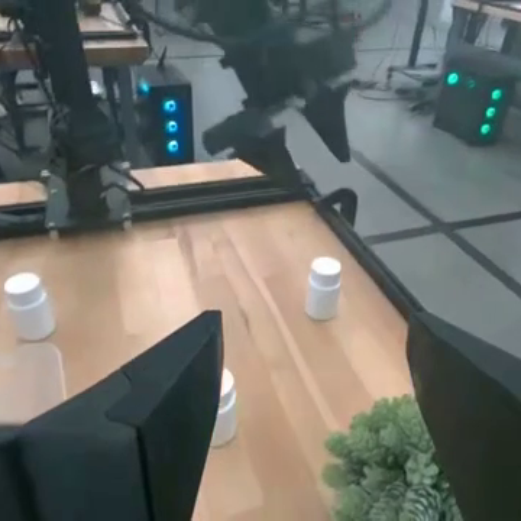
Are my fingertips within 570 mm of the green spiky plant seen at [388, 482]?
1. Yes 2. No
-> 1
